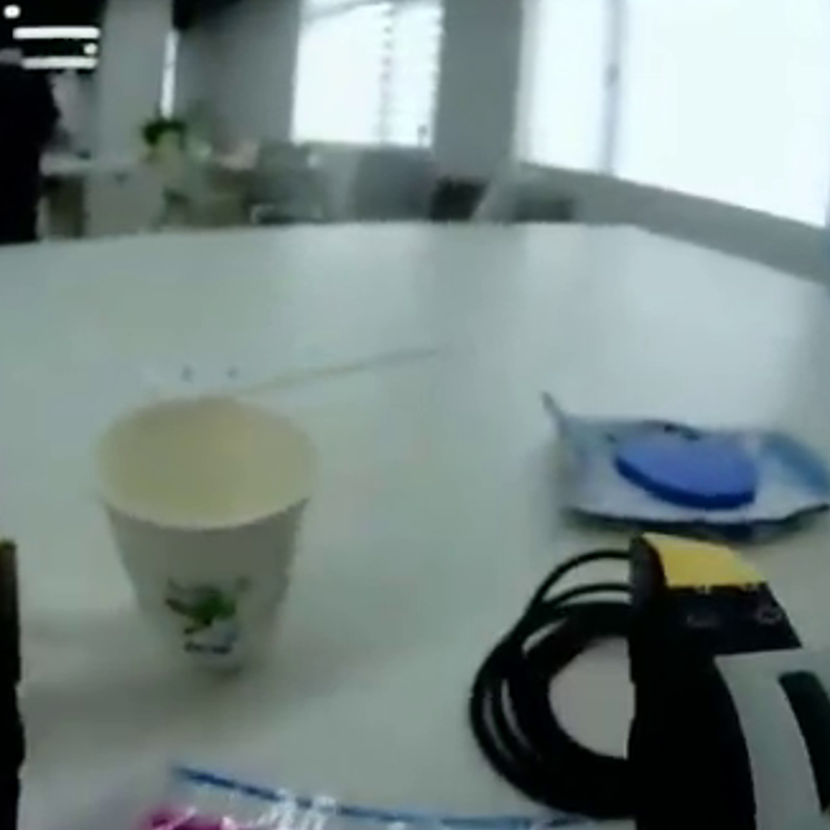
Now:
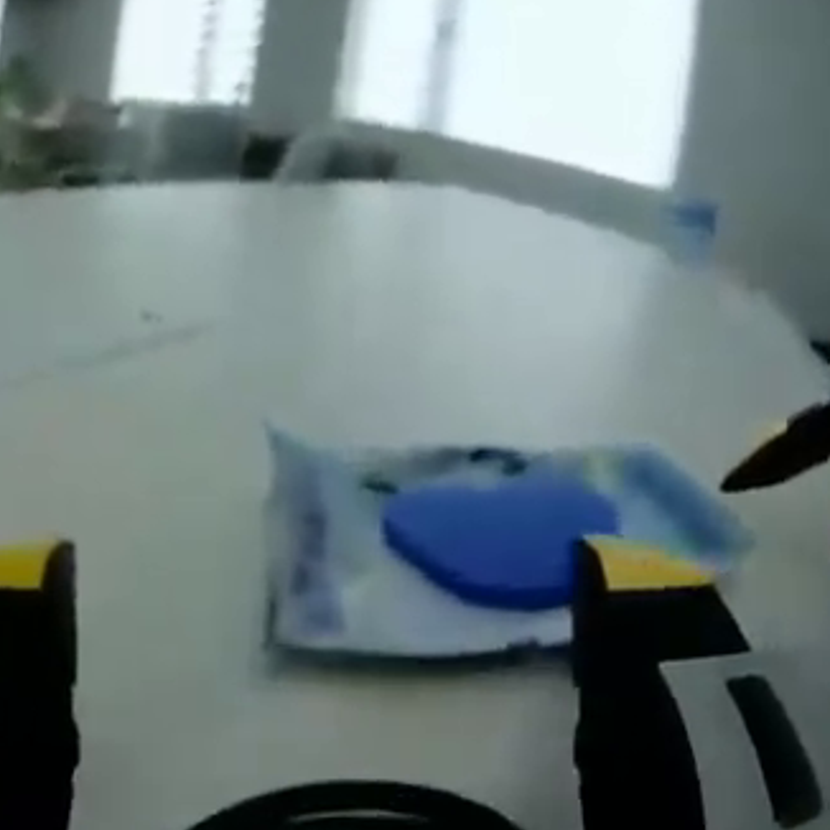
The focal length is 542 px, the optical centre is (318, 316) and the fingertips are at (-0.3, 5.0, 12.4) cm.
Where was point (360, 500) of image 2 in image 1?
[602, 444]
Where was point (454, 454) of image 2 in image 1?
[654, 425]
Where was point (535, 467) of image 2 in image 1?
[707, 438]
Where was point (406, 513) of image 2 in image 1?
[629, 452]
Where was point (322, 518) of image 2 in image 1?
[585, 452]
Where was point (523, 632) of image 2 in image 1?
[705, 517]
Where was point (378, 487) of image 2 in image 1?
[610, 439]
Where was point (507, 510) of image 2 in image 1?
[691, 457]
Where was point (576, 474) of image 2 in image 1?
[734, 441]
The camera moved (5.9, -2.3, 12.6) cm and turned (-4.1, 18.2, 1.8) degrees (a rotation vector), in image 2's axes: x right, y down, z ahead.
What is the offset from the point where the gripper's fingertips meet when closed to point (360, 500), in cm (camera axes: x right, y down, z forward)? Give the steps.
Match in image 1: (602, 444)
Lens distortion: too large to triangulate
Depth ≈ 21.2 cm
Right of the camera ≈ 1.7 cm
Down from the camera ≈ 7.5 cm
Offset = (right, down, depth) − fingertips = (1.7, 7.5, 21.2) − (-0.3, 5.0, 12.4) = (2.0, 2.5, 8.8) cm
Would closing now pinch that exact spot? no
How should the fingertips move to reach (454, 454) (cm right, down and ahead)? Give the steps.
Match in image 1: (654, 425)
Lens distortion: too large to triangulate
Depth ≈ 25.6 cm
Right of the camera ≈ 6.7 cm
Down from the camera ≈ 6.8 cm
Offset = (right, down, depth) − fingertips = (6.7, 6.8, 25.6) − (-0.3, 5.0, 12.4) = (7.0, 1.8, 13.2) cm
Would closing now pinch that exact spot? no
